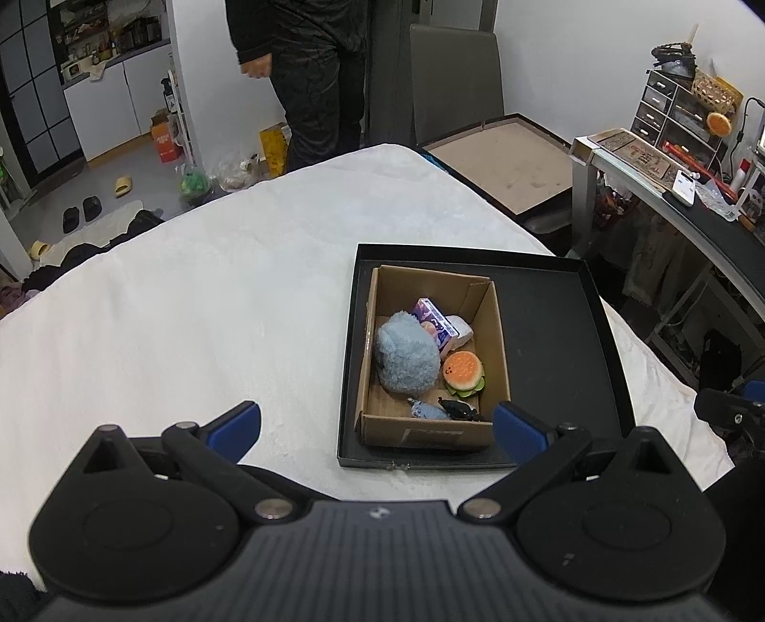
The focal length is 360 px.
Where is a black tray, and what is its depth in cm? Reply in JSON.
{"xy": [567, 374], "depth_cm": 46.2}
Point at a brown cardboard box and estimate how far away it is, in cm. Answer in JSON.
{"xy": [442, 286], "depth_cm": 45.5}
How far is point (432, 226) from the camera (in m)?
0.650
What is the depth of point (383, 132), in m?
1.626
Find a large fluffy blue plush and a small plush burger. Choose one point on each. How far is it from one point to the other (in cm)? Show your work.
Large fluffy blue plush: at (407, 359), depth: about 38.5 cm
Small plush burger: at (463, 368), depth: about 42.1 cm
Gap in the image plane: about 7.3 cm
Depth gap = 42.1 - 38.5 = 3.6 cm
Distance = sqrt(gap in the image plane^2 + depth gap^2) = sqrt(7.3^2 + 3.6^2) = 8.1 cm
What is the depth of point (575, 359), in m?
0.477
